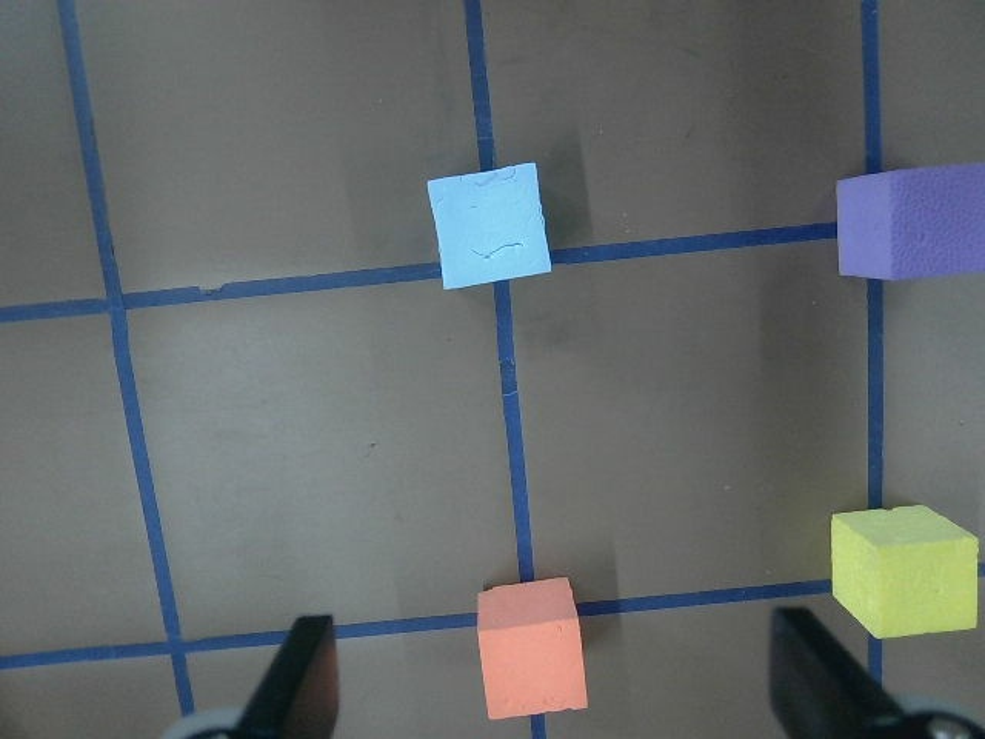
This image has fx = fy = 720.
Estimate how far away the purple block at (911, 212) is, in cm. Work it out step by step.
Physical size ~ 5.7 cm
Endpoints: (908, 170), (917, 276)
Apparent size = sqrt((917 - 908)**2 + (276 - 170)**2) = 106 px
Distance from the camera = focal length * physical size / apparent size = 720 * 5.7 / 106 = 38.7 cm
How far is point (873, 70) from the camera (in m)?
0.433
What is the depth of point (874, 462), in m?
0.474
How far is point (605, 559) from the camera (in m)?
0.484
